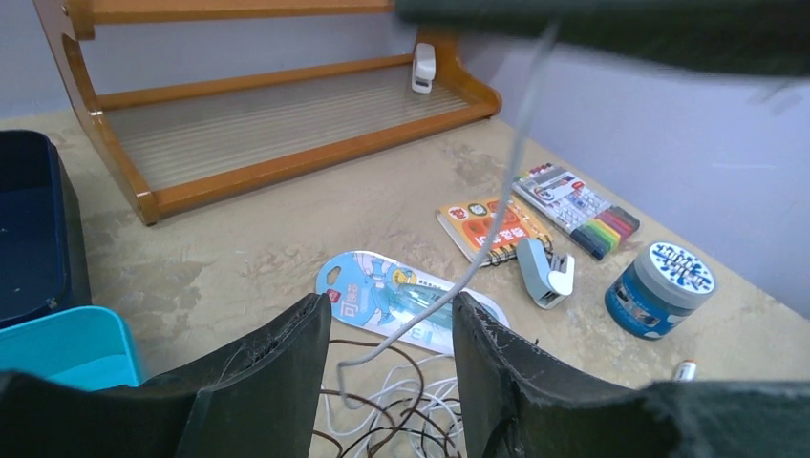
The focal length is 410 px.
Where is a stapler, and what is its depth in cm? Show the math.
Location: (544, 272)
Endpoints: (540, 240), (559, 302)
Size in pixels = sqrt((559 - 540)**2 + (302 - 240)**2) = 65 px
Real size ~ 6.2 cm
Depth = focal length * real size / size in pixels = 410 * 6.2 / 65 = 39.1 cm
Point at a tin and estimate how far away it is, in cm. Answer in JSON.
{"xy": [659, 286], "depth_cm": 34.6}
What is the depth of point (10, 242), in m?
0.303
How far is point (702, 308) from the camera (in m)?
0.432
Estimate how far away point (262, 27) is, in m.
0.481
